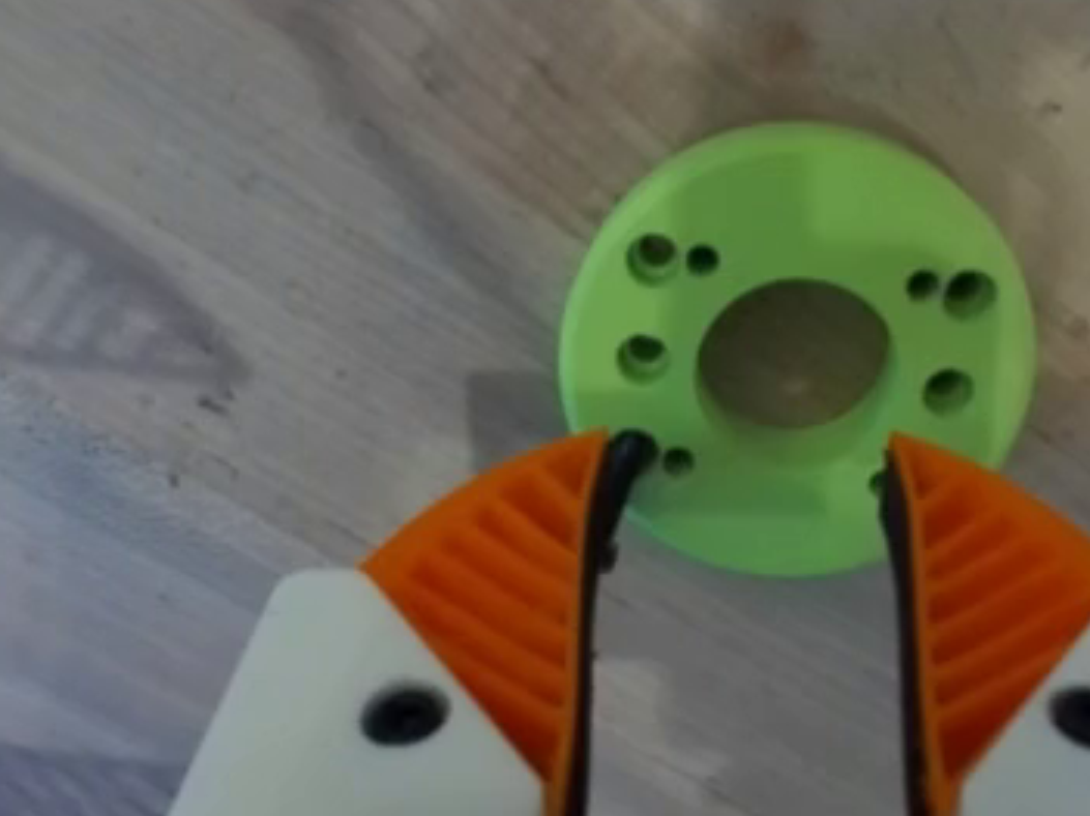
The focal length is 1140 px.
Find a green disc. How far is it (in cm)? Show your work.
Pixel: (796, 200)
Edge pixels: (663, 446), (969, 203)
Apparent size = sqrt((969 - 663)**2 + (446 - 203)**2) = 391 px
Physical size ~ 7.2 cm
Depth = focal length * physical size / apparent size = 1140 * 7.2 / 391 = 21.0 cm
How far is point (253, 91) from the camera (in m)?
0.206
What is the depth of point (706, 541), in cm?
22.8
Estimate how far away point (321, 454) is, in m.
0.236
